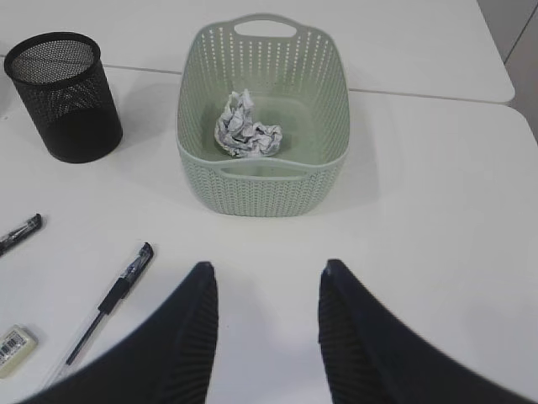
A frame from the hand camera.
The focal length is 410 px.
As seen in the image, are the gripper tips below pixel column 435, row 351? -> no
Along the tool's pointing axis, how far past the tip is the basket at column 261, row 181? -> 208 mm
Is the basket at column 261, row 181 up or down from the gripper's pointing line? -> down
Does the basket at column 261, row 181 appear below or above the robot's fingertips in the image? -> above
